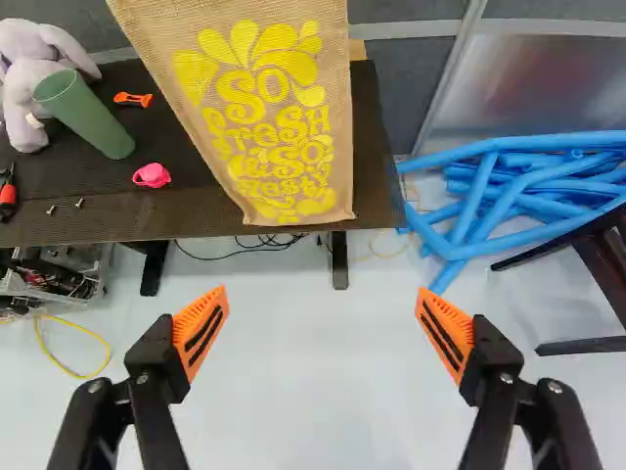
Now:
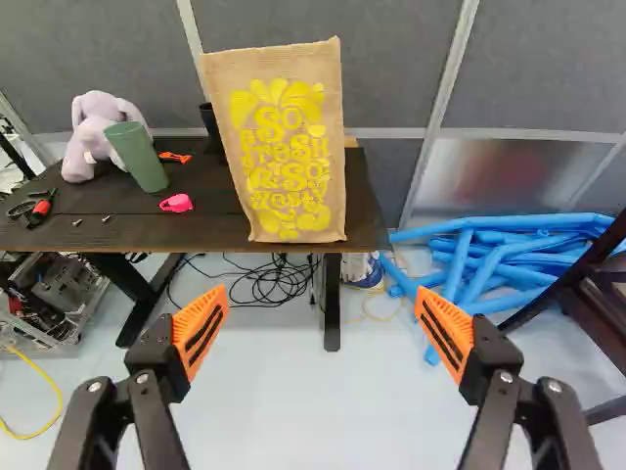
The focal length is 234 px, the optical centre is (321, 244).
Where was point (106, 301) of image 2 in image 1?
[118, 251]
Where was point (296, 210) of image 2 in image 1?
[294, 197]
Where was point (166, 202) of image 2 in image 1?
[138, 175]
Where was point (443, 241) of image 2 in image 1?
[461, 167]
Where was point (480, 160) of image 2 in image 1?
[525, 62]
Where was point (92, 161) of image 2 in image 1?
[38, 124]
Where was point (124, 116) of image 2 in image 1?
[55, 50]
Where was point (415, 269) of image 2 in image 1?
[426, 201]
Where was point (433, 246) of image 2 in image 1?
[449, 174]
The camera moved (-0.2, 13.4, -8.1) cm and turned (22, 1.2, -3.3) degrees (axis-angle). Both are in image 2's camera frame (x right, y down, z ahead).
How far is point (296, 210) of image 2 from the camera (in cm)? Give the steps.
In image 1: (294, 197)
Lens distortion: small
Without the rotation = (294, 197) rotated by (-22, -1.2, 3.3) degrees = (289, 286)
Disparity in y = 286 - 210 = 76 px
Pixels from centre = 286 - 244 = 42 px
Depth = (focal length * move down - pixels from centre * move ahead) / disparity = (234 * 13.4 - 42 * (-8.1)) / 76 = (3135.6 - (-340.2)) / 76 = 3475.8 / 76 = 45.7 cm
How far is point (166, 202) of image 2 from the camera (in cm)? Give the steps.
In image 1: (138, 175)
Lens distortion: small
Without the rotation = (138, 175) rotated by (-22, -1.2, 3.3) degrees = (140, 256)
Disparity in y = 256 - 202 = 54 px
Pixels from centre = 256 - 244 = 12 px
Depth = (focal length * move down - pixels from centre * move ahead) / disparity = (234 * 13.4 - 12 * (-8.1)) / 54 = (3135.6 - (-97.2)) / 54 = 3232.8 / 54 = 59.9 cm
